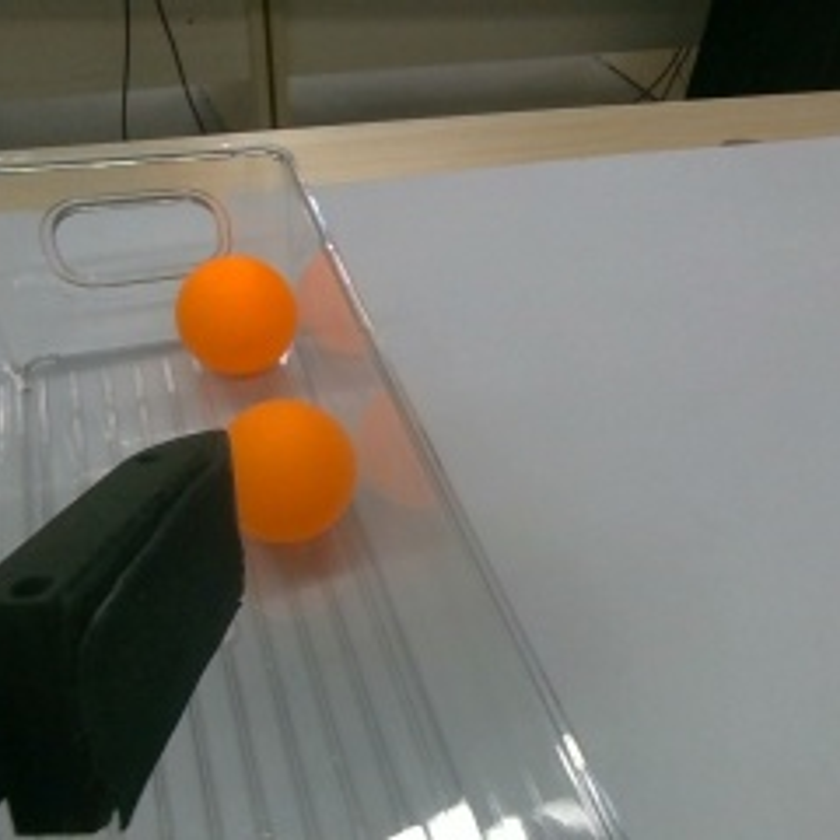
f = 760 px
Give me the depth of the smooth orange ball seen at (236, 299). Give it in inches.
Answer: The depth is 9.7 inches.
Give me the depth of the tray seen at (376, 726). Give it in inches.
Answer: The depth is 7.6 inches.
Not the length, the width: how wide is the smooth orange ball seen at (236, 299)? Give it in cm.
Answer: The smooth orange ball seen at (236, 299): about 3.8 centimeters.
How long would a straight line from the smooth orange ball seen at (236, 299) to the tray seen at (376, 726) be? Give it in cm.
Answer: Looks like 13.9 centimeters.
